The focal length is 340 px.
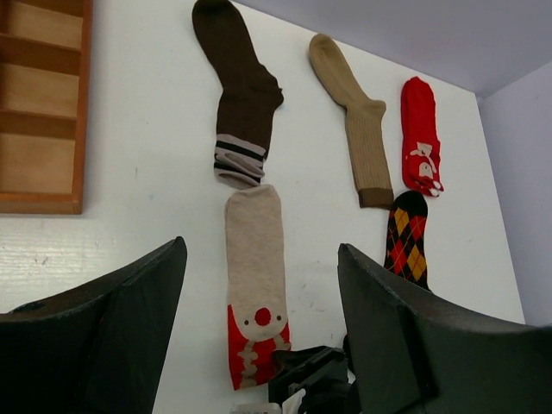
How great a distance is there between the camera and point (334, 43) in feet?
1.914

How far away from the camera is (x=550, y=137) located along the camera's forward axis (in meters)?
0.685

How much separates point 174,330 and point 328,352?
0.563 ft

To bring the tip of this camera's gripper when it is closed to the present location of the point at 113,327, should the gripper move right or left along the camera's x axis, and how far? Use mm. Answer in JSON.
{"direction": "left", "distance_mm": 35}

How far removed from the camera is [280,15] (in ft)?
1.875

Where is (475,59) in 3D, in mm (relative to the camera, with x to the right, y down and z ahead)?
(415, -310, 689)

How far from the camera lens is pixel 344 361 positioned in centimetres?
34.4

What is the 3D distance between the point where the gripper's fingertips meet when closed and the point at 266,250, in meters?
0.307

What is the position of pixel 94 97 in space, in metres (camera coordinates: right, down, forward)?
(-0.220, -0.136, 0.408)

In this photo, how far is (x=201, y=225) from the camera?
42.4cm

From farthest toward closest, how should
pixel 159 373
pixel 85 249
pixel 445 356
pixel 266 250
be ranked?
pixel 266 250 → pixel 85 249 → pixel 159 373 → pixel 445 356

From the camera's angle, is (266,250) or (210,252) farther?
(266,250)

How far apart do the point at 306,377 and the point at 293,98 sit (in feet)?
1.334

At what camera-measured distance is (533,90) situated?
0.724m

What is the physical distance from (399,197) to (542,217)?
0.357 meters

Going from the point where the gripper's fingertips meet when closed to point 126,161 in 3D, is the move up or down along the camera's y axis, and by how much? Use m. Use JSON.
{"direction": "up", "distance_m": 0.075}

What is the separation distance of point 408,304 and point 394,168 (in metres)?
0.565

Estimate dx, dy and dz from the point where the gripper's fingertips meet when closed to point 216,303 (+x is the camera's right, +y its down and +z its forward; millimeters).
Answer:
(-64, 96, 259)

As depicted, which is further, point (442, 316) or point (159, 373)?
point (159, 373)

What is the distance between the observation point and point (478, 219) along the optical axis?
677 millimetres

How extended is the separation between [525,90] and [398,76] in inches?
12.14

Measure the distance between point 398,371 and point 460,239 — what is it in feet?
2.119

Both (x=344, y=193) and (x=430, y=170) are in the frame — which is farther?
(x=430, y=170)

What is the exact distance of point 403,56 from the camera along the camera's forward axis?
677 millimetres

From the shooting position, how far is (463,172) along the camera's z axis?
0.697 meters

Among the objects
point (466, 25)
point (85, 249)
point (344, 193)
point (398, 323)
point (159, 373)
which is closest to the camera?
point (398, 323)

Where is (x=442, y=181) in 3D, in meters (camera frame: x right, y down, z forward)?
(0.327, -0.054, 0.657)
